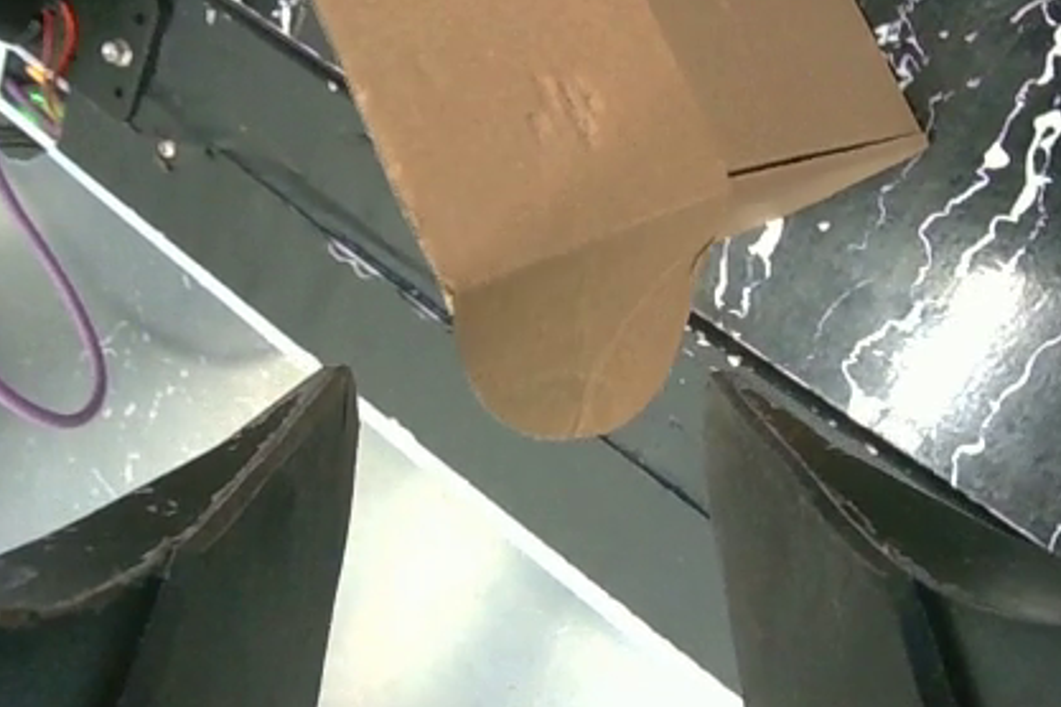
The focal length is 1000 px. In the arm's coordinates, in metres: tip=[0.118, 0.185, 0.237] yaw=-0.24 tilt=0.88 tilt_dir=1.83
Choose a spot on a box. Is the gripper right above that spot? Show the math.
Box: at (604, 39)
Where the gripper would land: (666, 321)
Gap right in the image ≈ -0.011 m
Gap up in the image ≈ 0.055 m
Image right, in the arm's axes = (cos(yaw), sin(yaw)) = (cos(-0.24), sin(-0.24)) = (0.971, -0.238)
Image up, in the arm's axes = (-sin(yaw), cos(yaw)) = (0.238, 0.971)
Move = gap right × image right + gap up × image up = -0.011 × (0.971, -0.238) + 0.055 × (0.238, 0.971) = (0.002, 0.056) m
New position = tip + move = (0.118, 0.185) + (0.002, 0.056) = (0.120, 0.241) m
Distance to move = √(0.002² + 0.056²) = 0.056 m
Lined up (within 0.02 m)? 0.056 ≥ 0.02, so no
